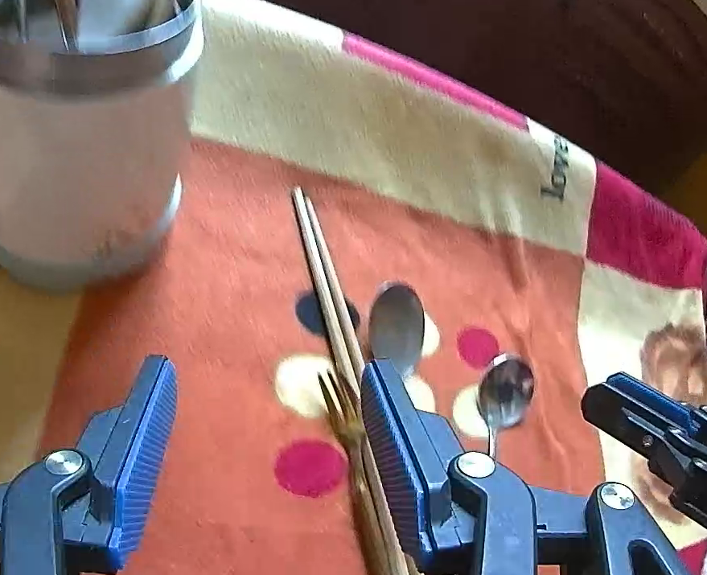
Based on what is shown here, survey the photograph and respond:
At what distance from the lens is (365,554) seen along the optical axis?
0.210 meters

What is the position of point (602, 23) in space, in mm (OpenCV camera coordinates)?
(557, -536, 855)

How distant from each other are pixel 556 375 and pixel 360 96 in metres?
0.230

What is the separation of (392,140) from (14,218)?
9.08 inches

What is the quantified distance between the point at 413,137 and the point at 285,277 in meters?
0.135

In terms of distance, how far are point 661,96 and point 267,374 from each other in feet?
3.946

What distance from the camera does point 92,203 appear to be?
6.19 inches

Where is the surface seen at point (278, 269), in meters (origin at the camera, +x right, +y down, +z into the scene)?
(-0.039, -0.009, 0.258)

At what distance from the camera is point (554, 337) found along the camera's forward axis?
34.2 cm

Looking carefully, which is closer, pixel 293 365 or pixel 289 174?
pixel 293 365

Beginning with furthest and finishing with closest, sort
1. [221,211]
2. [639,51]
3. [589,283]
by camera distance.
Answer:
1. [639,51]
2. [589,283]
3. [221,211]

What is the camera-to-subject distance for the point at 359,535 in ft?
0.701

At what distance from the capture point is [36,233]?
0.161 metres

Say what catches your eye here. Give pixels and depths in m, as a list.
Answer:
- utensil holder [72,147]: 0.132 m
- larger spoon [396,328]: 0.264 m
- gold fork [342,412]: 0.238 m
- smaller spoon [504,392]: 0.283 m

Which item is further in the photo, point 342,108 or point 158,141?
point 342,108

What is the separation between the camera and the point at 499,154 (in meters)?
0.344

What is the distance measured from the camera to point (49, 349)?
0.182m

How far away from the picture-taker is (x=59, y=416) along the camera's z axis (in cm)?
17.3
